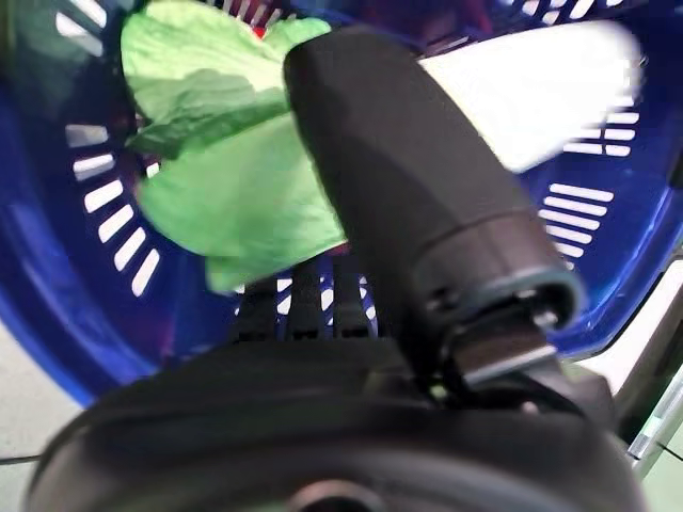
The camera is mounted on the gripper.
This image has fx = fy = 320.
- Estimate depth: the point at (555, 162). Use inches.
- Its depth is about 13.4 in.
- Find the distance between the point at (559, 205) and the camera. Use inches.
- It's roughly 13.2 in from the lens.
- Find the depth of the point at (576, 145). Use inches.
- 12.8 in.
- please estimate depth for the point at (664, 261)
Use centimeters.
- Close to 26.9 cm.
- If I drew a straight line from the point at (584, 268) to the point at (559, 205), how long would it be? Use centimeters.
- About 7.0 cm.
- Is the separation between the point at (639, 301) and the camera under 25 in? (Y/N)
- Y.
